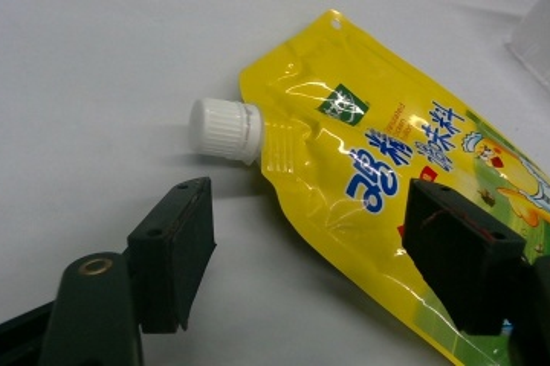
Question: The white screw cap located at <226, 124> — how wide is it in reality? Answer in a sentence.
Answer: The width of the white screw cap located at <226, 124> is 0.026 m.

